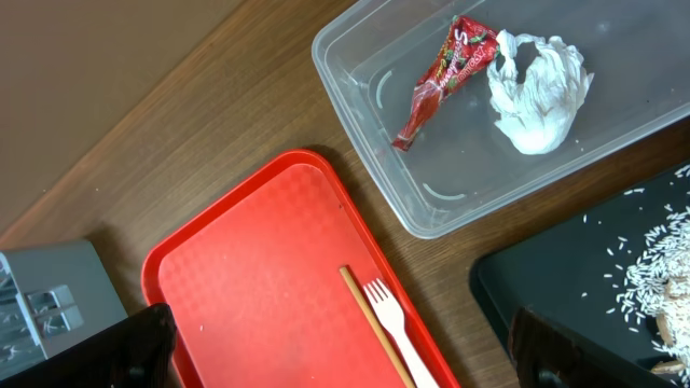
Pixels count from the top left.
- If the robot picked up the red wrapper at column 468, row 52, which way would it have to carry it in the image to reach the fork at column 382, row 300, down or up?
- Down.
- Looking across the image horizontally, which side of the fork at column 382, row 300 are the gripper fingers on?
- Left.
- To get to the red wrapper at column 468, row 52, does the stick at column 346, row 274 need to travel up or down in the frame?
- Up.
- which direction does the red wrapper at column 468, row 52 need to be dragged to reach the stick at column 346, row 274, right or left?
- Left.
